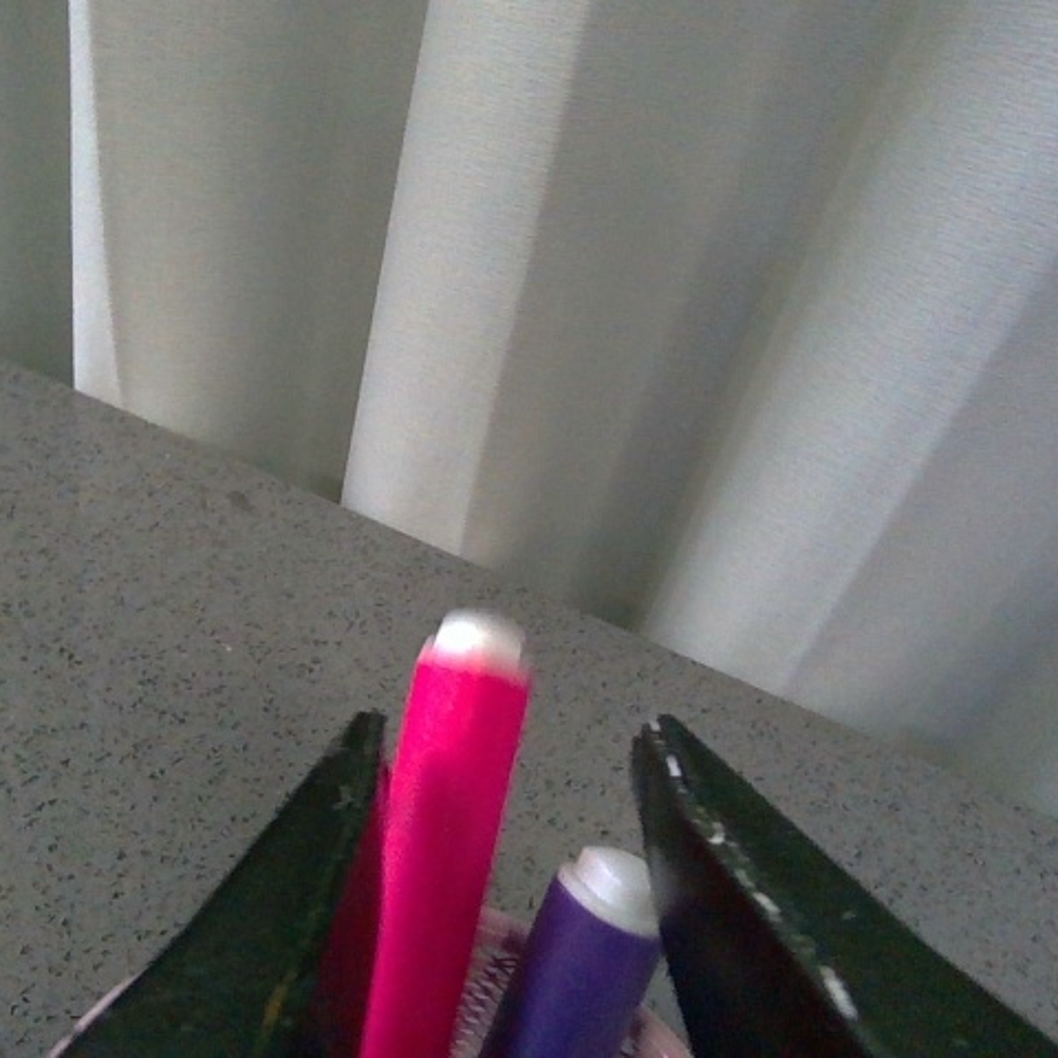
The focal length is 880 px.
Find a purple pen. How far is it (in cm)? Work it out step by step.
Pixel: (565, 962)
Opposite edges: (527, 942), (646, 989)
Apparent size = √((646 - 527)² + (989 - 942)²) = 128 px
True size ≈ 1.4 cm
Distance = focal length × true size / apparent size = 880 × 1.4 / 128 = 9.6 cm
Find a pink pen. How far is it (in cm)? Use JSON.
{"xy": [439, 849], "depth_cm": 10.3}
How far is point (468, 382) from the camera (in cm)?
31.8
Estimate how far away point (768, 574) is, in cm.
31.1
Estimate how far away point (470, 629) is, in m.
0.111
